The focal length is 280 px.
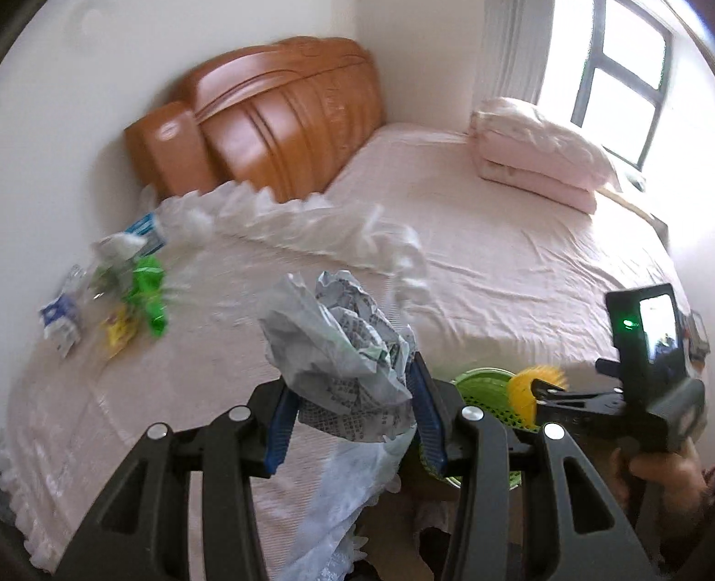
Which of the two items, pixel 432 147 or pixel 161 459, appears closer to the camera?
pixel 161 459

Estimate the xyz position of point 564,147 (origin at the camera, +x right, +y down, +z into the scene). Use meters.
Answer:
(0.866, -0.599, 0.831)

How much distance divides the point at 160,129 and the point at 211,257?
338 mm

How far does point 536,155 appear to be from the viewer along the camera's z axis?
2.984ft

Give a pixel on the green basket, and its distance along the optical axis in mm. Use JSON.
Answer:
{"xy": [485, 389], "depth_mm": 587}

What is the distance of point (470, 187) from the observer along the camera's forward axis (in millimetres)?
1056

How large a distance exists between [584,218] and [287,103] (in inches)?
52.50

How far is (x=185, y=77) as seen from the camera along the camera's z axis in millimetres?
422

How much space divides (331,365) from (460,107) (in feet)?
6.053

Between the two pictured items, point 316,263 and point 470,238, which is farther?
point 470,238

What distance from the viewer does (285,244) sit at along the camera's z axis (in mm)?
347

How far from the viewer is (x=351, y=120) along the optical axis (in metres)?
1.088

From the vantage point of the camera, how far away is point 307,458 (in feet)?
0.648

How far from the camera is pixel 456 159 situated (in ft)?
4.036

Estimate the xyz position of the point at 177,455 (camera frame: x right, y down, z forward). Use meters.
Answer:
(-0.052, 0.048, 0.060)

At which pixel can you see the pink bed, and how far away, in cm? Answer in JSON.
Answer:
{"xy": [497, 251], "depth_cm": 81.4}

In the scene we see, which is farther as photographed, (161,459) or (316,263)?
(316,263)

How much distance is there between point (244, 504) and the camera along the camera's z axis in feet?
0.148

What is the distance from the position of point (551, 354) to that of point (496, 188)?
2.593 feet
